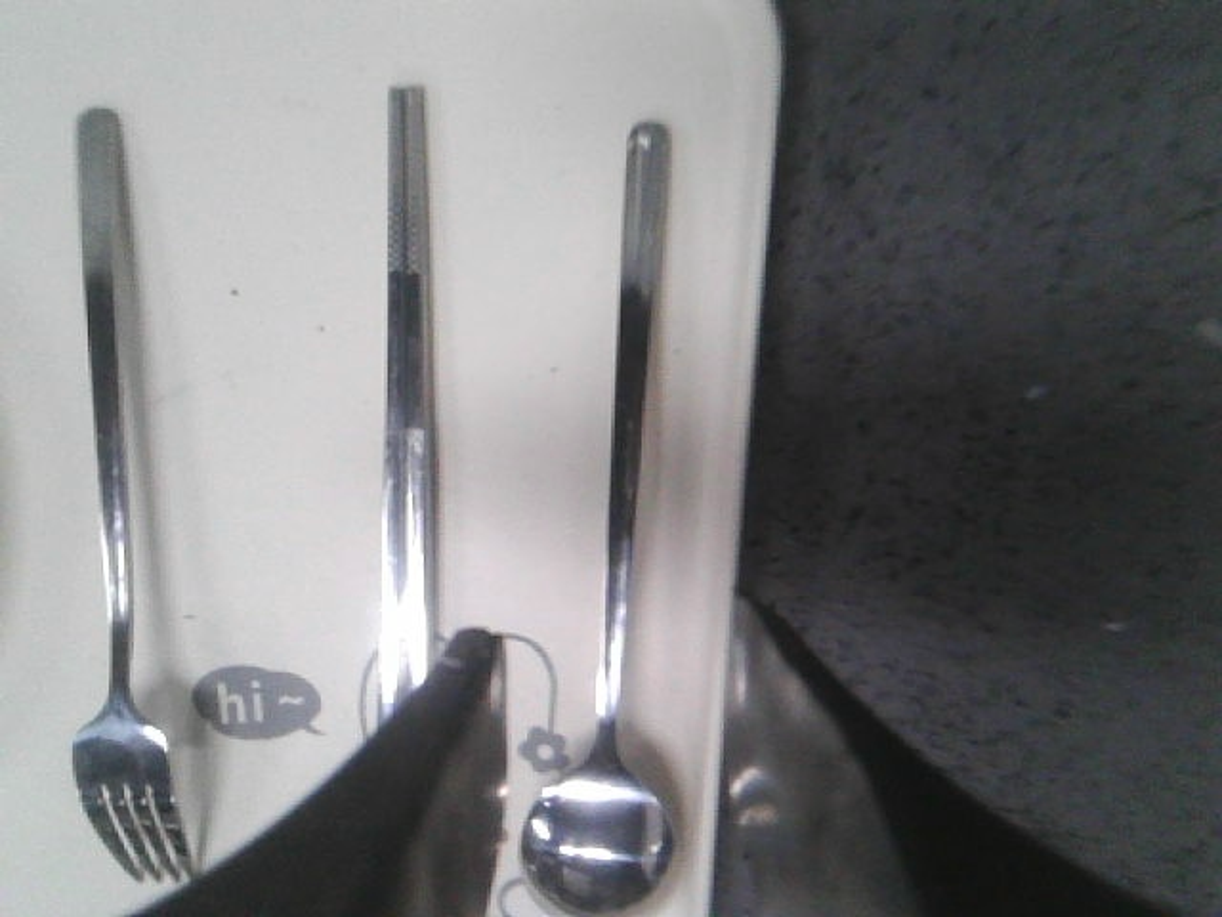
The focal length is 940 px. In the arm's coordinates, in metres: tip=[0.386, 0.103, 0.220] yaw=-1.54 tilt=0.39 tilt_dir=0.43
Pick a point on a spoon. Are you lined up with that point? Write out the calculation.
Spoon: pixel (596, 835)
Going straight down, the gripper lands at: (695, 571)
Offset right in the picture ≈ -0.025 m
Offset up in the picture ≈ -0.061 m
Picture right, in the arm's axes = (cos(yaw), sin(yaw)) = (cos(-1.54), sin(-1.54)) = (0.031, -1.000)
Picture up, in the arm's axes = (-sin(yaw), cos(yaw)) = (1.000, 0.031)
Move = offset right × picture right + offset up × picture up = -0.025 × (0.031, -1.000) + (-0.061) × (1.000, 0.031) = (-0.062, 0.023) m
New position = tip + move = (0.386, 0.103) + (-0.062, 0.023) = (0.324, 0.126) m
Length of the move = √((-0.062)² + 0.023²) = 0.066 m
Lined up (within 0.02 m)? 0.066 ≥ 0.02, so no
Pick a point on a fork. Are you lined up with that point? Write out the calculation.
Fork: pixel (121, 753)
Going straight down, the gripper lands at: (695, 571)
Offset right in the picture ≈ -0.132 m
Offset up in the picture ≈ -0.039 m
Picture right, in the arm's axes = (cos(yaw), sin(yaw)) = (cos(-1.54), sin(-1.54)) = (0.031, -1.000)
Picture up, in the arm's axes = (-sin(yaw), cos(yaw)) = (1.000, 0.031)
Move = offset right × picture right + offset up × picture up = -0.132 × (0.031, -1.000) + (-0.039) × (1.000, 0.031) = (-0.043, 0.131) m
New position = tip + move = (0.386, 0.103) + (-0.043, 0.131) = (0.343, 0.234) m
Length of the move = √((-0.043)² + 0.131²) = 0.138 m
Lined up (within 0.02 m)? 0.138 ≥ 0.02, so no
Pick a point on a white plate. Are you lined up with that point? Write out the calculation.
White plate: pixel (252, 104)
Going straight down, the gripper lands at: (695, 571)
Offset right in the picture ≈ -0.100 m
Offset up in the picture ≈ 0.110 m
Picture right, in the arm's axes = (cos(yaw), sin(yaw)) = (cos(-1.54), sin(-1.54)) = (0.031, -1.000)
Picture up, in the arm's axes = (-sin(yaw), cos(yaw)) = (1.000, 0.031)
Move = offset right × picture right + offset up × picture up = -0.100 × (0.031, -1.000) + 0.110 × (1.000, 0.031) = (0.107, 0.103) m
New position = tip + move = (0.386, 0.103) + (0.107, 0.103) = (0.493, 0.206) m
Length of the move = √(0.107² + 0.103²) = 0.149 m
Lined up (within 0.02 m)? 0.149 ≥ 0.02, so no
